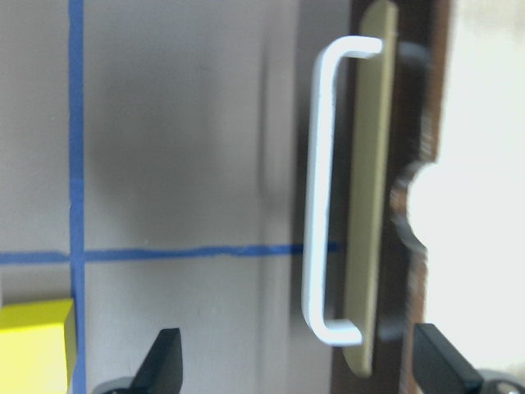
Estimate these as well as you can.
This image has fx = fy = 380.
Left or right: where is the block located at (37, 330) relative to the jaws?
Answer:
From what I can see, left.
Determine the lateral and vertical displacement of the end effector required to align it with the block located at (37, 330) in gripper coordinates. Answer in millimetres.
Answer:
Shift 177 millimetres to the left and 50 millimetres down.
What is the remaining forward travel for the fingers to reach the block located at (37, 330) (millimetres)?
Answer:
About 109 millimetres.
